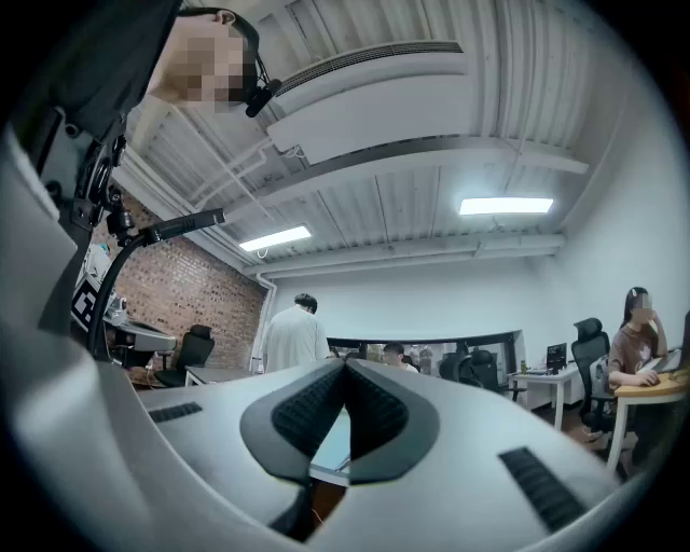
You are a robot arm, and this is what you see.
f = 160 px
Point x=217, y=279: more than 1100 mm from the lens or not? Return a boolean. true
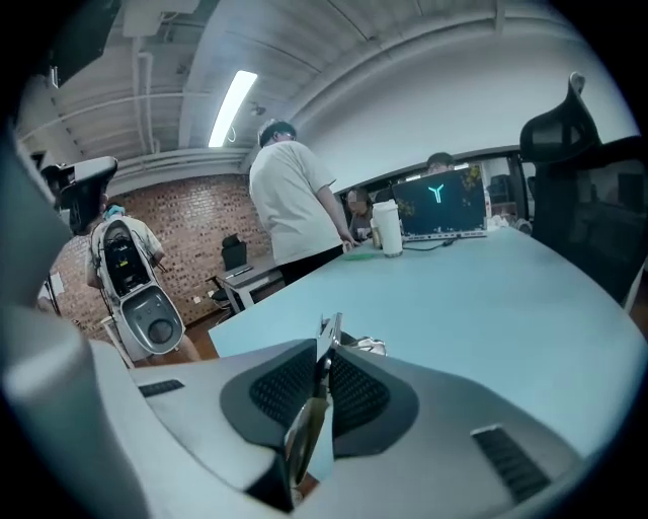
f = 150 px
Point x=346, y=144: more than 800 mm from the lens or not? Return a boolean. true
